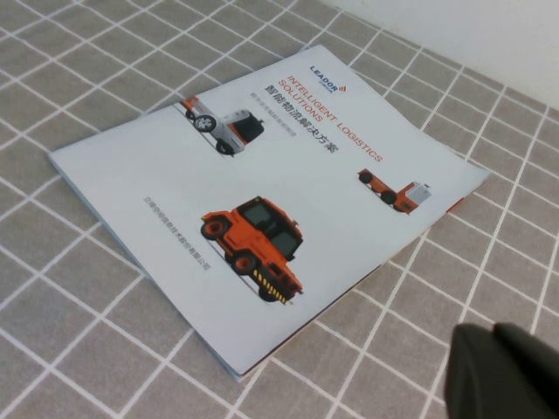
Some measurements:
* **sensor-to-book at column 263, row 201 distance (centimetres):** 40.4
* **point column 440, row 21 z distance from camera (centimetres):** 56.2
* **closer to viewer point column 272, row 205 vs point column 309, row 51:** point column 272, row 205
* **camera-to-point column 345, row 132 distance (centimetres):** 47.3
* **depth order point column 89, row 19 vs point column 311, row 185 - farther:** point column 89, row 19
